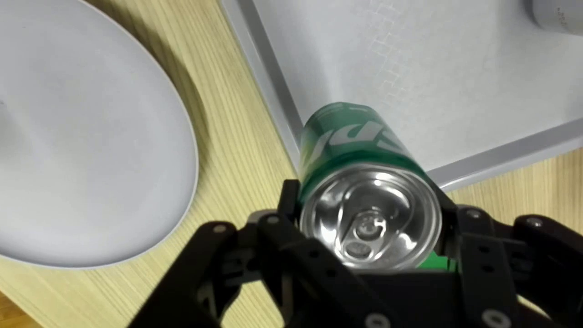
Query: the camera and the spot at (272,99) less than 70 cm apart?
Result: Yes.
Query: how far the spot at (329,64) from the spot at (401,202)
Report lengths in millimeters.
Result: 163 mm.
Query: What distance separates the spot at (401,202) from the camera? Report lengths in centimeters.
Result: 13.8 cm.
